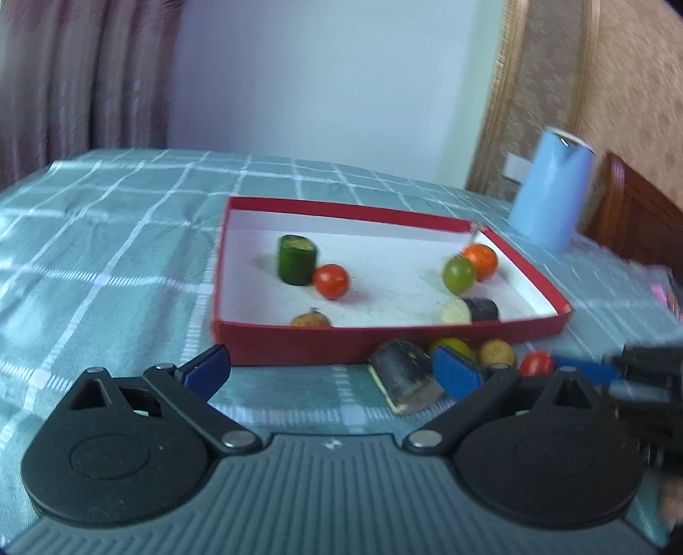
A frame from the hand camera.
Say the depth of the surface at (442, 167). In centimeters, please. Estimated at 113.0 centimeters.
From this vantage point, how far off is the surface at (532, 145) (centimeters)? About 94.3 centimeters from the camera.
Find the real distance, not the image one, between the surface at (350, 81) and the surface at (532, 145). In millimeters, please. Roughly 714 millimeters in a straight line.
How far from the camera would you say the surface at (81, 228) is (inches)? 9.9 inches or so.
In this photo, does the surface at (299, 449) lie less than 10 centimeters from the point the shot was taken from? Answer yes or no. yes
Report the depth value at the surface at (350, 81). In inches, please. About 39.6 inches.
